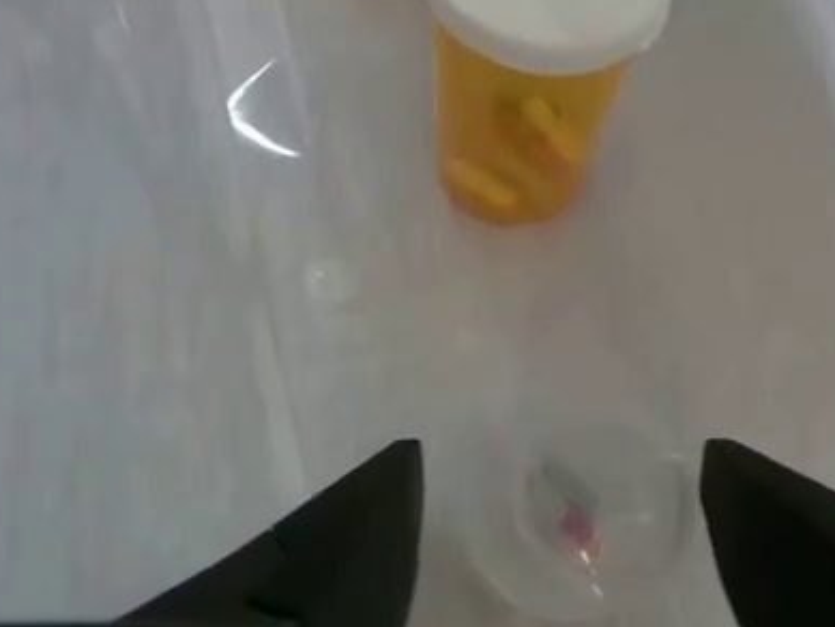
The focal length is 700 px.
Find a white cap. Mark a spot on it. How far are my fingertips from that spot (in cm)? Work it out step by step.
Where the fingertips would meet: pixel (581, 477), depth ≈ 10.9 cm
White cap: pixel (557, 26), depth ≈ 12.0 cm
Forward = object depth − fingertip depth = 12.0 − 10.9 = 1.1 cm
Right of the fingertips ≈ -0.3 cm
Down from the fingertips ≈ -7.6 cm
Total distance = √(forward² + right² + down²) = √(1.1² + (-0.3)² + (-7.6)²) = 7.7 cm
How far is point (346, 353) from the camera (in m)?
0.165
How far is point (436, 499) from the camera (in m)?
0.155
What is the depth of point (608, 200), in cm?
18.6
